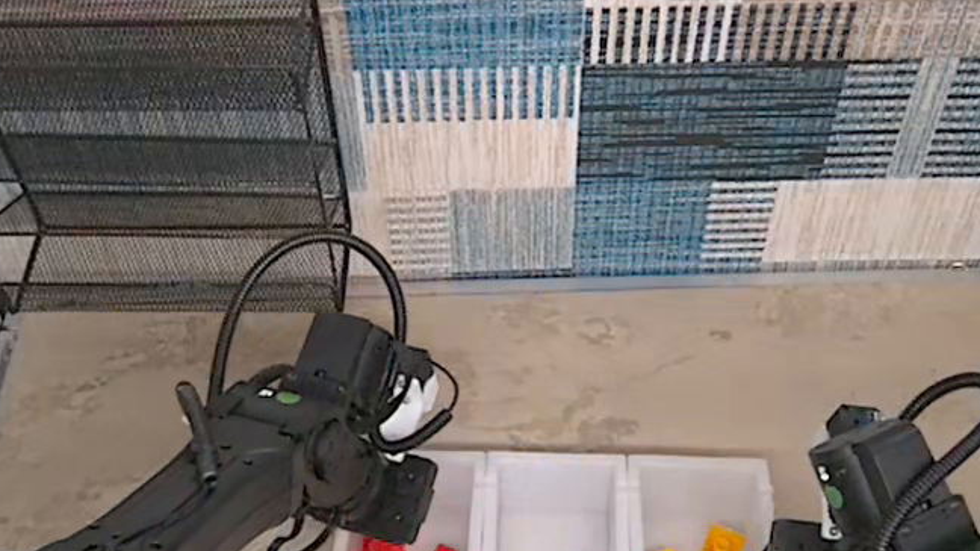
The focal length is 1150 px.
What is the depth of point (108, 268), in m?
1.246
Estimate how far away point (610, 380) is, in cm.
115.8
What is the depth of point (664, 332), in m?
1.190
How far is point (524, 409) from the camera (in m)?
1.133
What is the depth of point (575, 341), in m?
1.185
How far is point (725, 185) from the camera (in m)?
1.183
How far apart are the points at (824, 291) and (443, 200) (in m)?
0.418
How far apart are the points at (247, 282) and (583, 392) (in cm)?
42.4
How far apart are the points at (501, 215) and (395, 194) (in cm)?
11.3
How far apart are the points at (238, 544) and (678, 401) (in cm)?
60.9
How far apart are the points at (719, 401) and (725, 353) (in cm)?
7.1
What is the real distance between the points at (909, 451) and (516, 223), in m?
0.633
